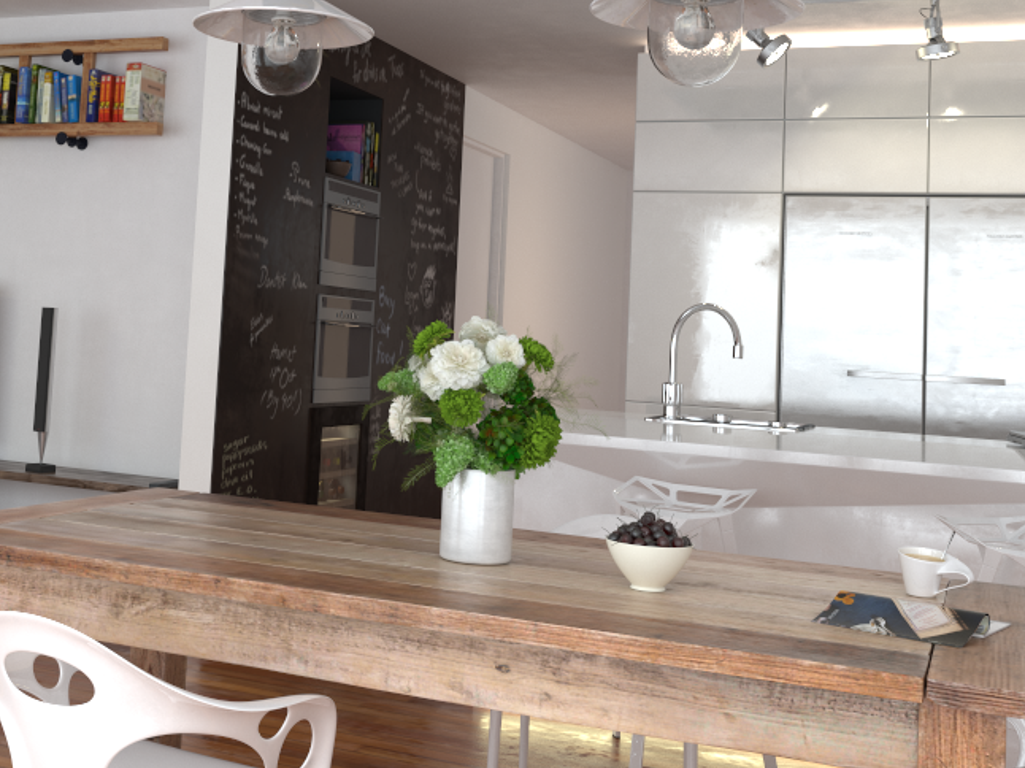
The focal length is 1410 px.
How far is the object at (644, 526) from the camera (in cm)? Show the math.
Edge pixels: (607, 534), (691, 541)
Actual size ~ 14.1 cm
Size in the image = sqrt((691 - 607)**2 + (541 - 534)**2) = 84 px
Depth = focal length * actual size / size in the image = 1410 * 14.1 / 84 = 236.7 cm
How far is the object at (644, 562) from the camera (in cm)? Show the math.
Edge pixels: (606, 544), (692, 550)
Actual size ~ 14.4 cm
Size in the image = sqrt((692 - 606)**2 + (550 - 544)**2) = 86 px
Depth = focal length * actual size / size in the image = 1410 * 14.4 / 86 = 236.1 cm
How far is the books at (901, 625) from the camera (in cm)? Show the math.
Edge pixels: (829, 604), (988, 632)
Actual size ~ 25.0 cm
Size in the image = sqrt((988 - 829)**2 + (632 - 604)**2) = 161 px
Depth = focal length * actual size / size in the image = 1410 * 25.0 / 161 = 218.9 cm
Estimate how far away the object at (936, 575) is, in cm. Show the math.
Edge pixels: (901, 572), (972, 572)
Actual size ~ 12.3 cm
Size in the image = 972 - 901 = 71 px
Depth = focal length * actual size / size in the image = 1410 * 12.3 / 71 = 244.3 cm
